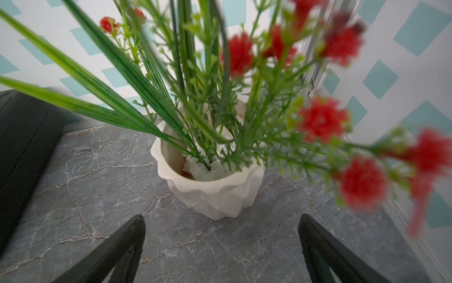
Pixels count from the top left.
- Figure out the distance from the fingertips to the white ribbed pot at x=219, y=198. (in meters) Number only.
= 0.016
